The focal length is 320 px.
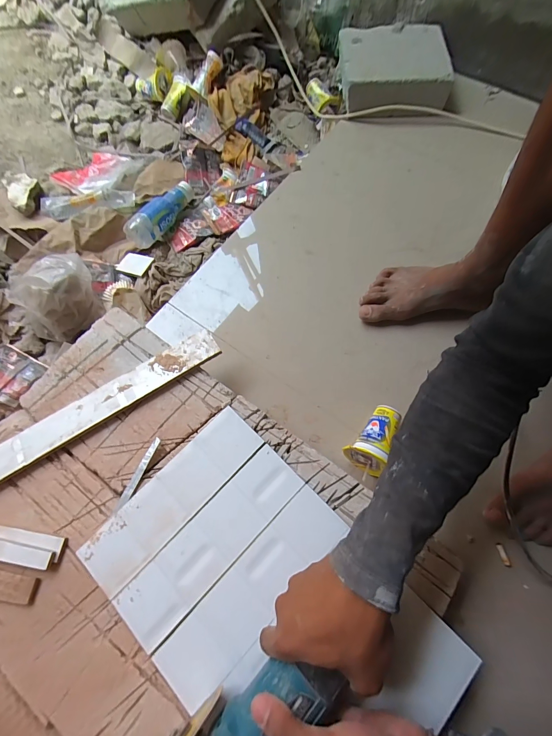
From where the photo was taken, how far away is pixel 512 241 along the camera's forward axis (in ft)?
1.331

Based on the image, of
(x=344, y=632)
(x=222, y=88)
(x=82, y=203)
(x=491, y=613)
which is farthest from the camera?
(x=222, y=88)

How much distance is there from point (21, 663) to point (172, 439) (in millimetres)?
284

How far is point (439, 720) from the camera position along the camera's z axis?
1.062 ft

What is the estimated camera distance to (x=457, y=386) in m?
0.286

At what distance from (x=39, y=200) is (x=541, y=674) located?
1.133 metres

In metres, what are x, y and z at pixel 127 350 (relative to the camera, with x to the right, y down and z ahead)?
(-0.225, -0.027, 0.485)

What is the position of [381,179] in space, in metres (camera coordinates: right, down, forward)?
(0.228, -0.409, 0.691)

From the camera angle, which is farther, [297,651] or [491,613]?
[491,613]

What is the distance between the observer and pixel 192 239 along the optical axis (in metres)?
0.681

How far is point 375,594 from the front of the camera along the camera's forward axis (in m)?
0.249

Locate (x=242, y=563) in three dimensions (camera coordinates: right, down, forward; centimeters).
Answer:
(-4.0, 23.1, 37.8)

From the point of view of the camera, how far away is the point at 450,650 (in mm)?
346

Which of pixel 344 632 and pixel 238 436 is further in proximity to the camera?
pixel 238 436

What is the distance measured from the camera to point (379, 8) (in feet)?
2.470

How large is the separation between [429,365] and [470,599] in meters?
0.330

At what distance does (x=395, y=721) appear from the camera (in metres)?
0.266

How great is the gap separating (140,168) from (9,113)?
362 mm

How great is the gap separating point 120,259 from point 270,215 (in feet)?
1.089

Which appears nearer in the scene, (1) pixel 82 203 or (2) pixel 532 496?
(2) pixel 532 496

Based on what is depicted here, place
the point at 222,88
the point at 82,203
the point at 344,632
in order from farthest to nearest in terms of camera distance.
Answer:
the point at 222,88 → the point at 82,203 → the point at 344,632

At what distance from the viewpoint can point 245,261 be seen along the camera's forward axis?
2.017ft

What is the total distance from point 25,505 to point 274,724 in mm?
372
